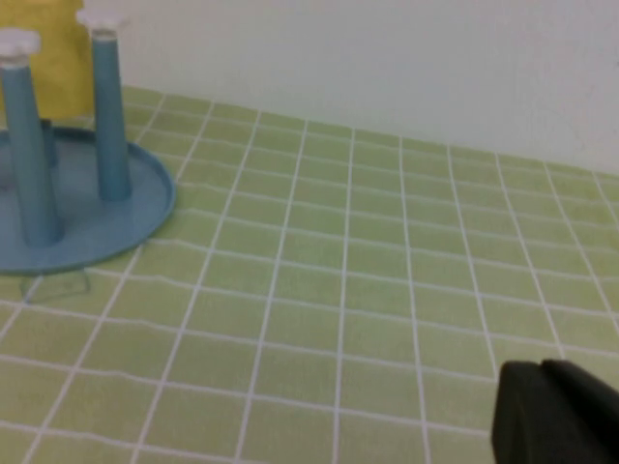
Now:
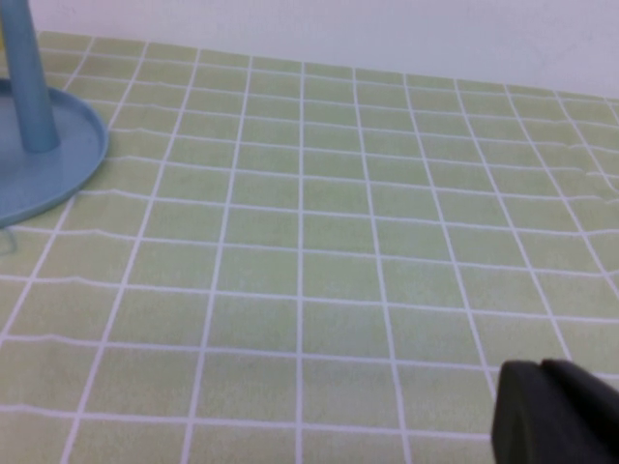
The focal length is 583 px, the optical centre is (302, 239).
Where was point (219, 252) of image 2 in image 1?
[268, 306]
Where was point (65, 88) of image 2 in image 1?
[137, 141]
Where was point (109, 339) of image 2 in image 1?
[168, 381]
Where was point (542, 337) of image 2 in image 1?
hidden
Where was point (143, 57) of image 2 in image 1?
[209, 116]
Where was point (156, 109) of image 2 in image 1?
[217, 166]
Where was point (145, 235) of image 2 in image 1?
[203, 285]
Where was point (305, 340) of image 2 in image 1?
[342, 397]
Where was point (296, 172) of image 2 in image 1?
[342, 234]
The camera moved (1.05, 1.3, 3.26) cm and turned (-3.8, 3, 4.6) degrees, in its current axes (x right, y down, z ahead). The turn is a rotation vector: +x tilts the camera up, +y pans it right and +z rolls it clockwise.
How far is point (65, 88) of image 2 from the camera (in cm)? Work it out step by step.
In image 1: (137, 141)
Lens distortion: small
Without the rotation = (137, 141) rotated by (3.8, -3, -4.6) degrees = (92, 114)
Disparity in x = 92 - 65 = 27 px
Pixels from centre = 92 - 302 = -210 px
Depth = (focal length * move right - pixels from centre * move ahead) / disparity = (583 * 1.05 - (-210) * 3.26) / 27 = (612.15 - (-684.6)) / 27 = 1296.75 / 27 = 48.0 cm
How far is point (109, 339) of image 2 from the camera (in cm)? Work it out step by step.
In image 1: (168, 381)
Lens distortion: small
Without the rotation = (168, 381) rotated by (3.8, -3, -4.6) degrees = (148, 354)
Disparity in x = 148 - 109 = 39 px
Pixels from centre = 148 - 302 = -154 px
Depth = (focal length * move right - pixels from centre * move ahead) / disparity = (583 * 1.05 - (-154) * 3.26) / 39 = (612.15 - (-502.04)) / 39 = 1114.19 / 39 = 28.6 cm
